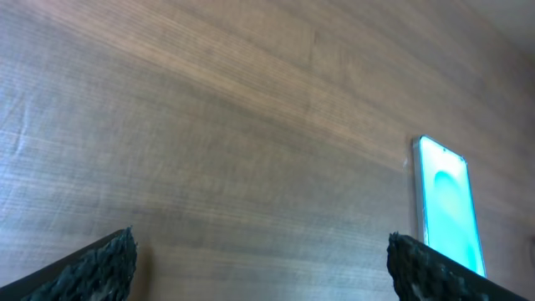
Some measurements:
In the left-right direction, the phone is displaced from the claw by 14.5 cm to the right.
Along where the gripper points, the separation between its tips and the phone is 9.4 cm.
